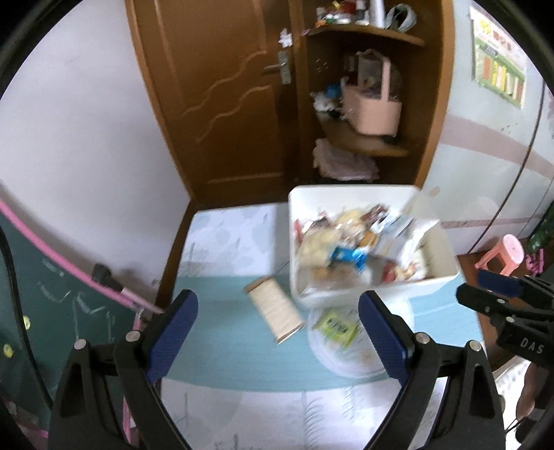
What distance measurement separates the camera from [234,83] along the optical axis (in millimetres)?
925

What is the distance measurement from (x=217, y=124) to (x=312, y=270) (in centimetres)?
112.3

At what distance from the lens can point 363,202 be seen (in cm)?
44.8

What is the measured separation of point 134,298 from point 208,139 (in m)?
1.045

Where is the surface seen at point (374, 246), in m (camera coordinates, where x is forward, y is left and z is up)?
(0.360, -0.182, -0.021)

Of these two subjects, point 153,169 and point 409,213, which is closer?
point 409,213

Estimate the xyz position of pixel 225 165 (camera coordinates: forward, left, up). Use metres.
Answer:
(1.354, 0.336, 0.469)

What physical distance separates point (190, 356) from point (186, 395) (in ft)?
0.261

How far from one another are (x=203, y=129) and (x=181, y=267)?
40.25 inches

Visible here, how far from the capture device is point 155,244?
112.3cm

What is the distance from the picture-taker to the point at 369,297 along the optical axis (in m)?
0.096

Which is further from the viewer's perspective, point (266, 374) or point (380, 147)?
point (380, 147)

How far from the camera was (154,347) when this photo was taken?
6.4 cm

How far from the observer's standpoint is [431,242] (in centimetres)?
35.6

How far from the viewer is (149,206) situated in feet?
3.504

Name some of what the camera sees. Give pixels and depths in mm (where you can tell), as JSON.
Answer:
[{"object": "beige wafer packet", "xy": [275, 310], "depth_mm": 361}, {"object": "green chalkboard", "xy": [52, 312]}, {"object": "white bin", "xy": [367, 194], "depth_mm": 431}, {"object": "table", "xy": [225, 242], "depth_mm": 488}, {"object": "pink basket", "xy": [372, 111], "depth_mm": 590}, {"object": "yellow-green packet", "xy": [336, 327], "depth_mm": 326}]

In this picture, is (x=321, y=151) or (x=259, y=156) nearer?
(x=321, y=151)

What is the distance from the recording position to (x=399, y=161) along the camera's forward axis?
2.290 ft
